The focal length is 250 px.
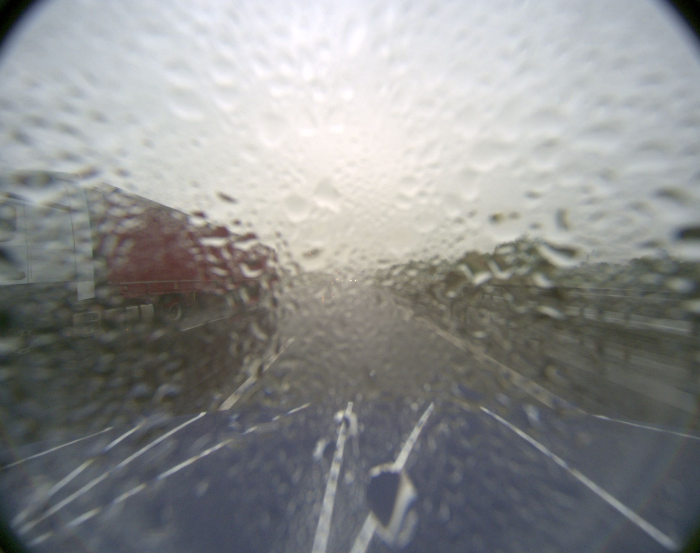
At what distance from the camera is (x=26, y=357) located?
15.3ft

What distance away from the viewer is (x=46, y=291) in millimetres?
4846

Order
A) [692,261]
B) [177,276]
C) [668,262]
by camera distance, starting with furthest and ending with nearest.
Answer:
[668,262] > [692,261] > [177,276]

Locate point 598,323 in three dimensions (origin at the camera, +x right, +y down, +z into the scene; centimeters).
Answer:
(854, 154, 849)

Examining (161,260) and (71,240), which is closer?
(71,240)

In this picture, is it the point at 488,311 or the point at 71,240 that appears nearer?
the point at 71,240

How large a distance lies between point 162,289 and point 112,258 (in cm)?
174

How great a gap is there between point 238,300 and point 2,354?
8.70 metres

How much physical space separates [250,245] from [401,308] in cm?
953

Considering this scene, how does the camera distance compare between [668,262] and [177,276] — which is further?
[668,262]

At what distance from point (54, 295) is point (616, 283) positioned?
40.0 metres

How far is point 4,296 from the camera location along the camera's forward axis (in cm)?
428

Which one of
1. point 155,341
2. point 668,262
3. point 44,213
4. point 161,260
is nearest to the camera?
point 44,213

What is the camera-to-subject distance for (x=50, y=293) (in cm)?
489

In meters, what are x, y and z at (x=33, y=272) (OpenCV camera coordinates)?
(-6.00, -0.13, 4.64)

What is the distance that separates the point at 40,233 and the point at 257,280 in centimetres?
1079

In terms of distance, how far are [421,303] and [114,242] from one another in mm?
14838

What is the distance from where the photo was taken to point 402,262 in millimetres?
3130

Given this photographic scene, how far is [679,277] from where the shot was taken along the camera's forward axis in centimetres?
2115

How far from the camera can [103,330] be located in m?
6.00

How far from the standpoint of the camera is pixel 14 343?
4.33 m

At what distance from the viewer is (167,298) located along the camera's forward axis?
791 cm

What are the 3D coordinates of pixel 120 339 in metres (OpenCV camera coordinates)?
(-5.88, 1.52, 6.27)
